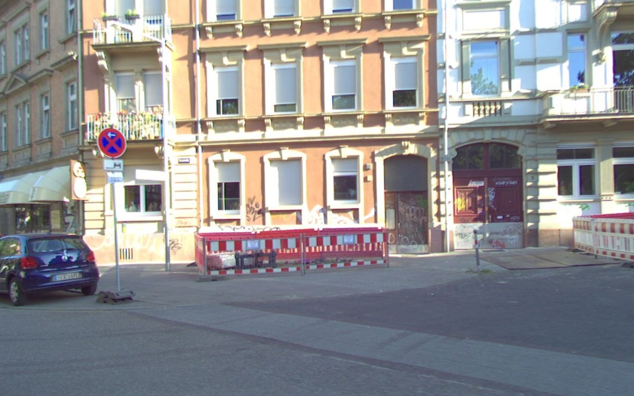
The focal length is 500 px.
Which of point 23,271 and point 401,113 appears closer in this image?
point 23,271

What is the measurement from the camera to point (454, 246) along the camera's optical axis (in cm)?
1786

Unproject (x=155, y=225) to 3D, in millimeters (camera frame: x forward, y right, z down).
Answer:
(18780, -6078, 1016)

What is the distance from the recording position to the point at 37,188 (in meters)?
19.1

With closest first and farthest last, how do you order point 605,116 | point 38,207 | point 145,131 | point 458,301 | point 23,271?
point 458,301 → point 23,271 → point 605,116 → point 145,131 → point 38,207

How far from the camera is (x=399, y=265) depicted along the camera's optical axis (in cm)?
1535

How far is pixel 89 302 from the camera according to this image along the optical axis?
33.4ft

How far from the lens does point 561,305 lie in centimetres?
775

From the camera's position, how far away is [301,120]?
18.4 metres

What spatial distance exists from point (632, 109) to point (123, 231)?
19341mm

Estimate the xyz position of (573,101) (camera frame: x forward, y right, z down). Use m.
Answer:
(17.60, 8.87, -3.24)

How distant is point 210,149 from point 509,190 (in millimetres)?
10987

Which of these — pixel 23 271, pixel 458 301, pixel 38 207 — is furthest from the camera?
pixel 38 207

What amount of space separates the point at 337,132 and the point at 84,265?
10259 millimetres

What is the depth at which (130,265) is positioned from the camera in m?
18.7

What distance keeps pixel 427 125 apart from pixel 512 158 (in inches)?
164

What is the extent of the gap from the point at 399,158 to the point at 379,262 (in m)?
5.57

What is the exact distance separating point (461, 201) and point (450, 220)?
0.83m

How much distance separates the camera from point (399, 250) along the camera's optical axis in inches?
715

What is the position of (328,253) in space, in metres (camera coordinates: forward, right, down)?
(16.62, 0.39, 1.79)

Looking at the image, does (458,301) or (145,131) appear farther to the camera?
(145,131)

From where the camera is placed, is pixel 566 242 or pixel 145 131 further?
pixel 145 131

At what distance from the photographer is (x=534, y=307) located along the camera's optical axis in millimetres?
7768
